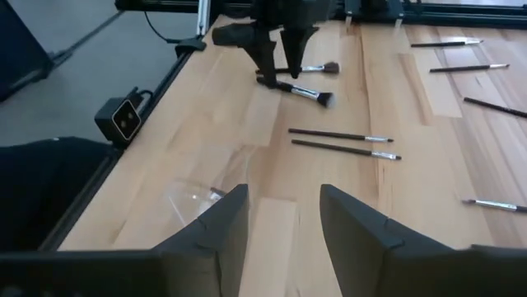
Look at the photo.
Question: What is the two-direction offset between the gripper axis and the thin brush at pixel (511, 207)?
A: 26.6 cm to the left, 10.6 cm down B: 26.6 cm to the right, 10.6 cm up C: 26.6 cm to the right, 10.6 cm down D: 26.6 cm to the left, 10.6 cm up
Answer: C

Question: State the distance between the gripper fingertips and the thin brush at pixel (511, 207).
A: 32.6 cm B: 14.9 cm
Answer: A

